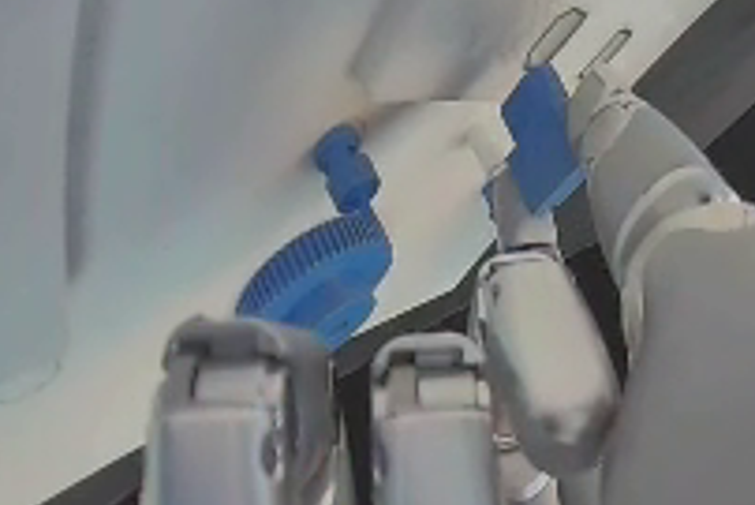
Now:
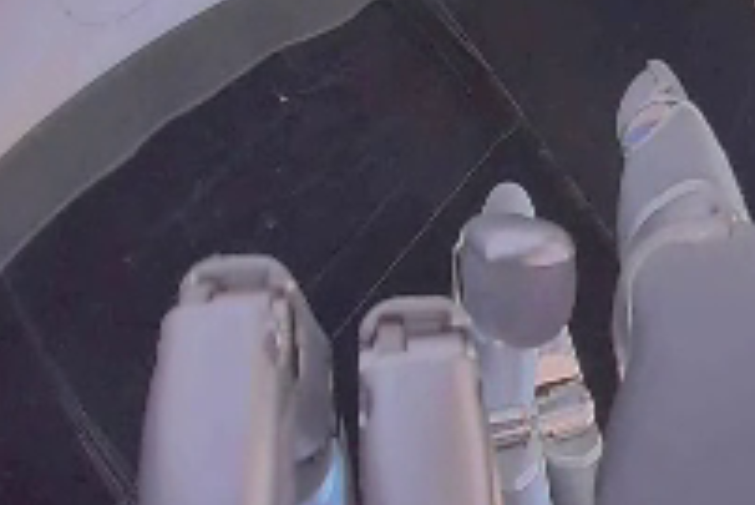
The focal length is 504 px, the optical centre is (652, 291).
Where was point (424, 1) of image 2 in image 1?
hidden
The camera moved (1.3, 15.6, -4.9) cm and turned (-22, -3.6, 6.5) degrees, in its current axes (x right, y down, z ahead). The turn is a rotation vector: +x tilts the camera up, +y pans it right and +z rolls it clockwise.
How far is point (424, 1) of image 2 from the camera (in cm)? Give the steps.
In image 1: hidden, so can't triangulate
Depth by eye ~ 72.6 cm
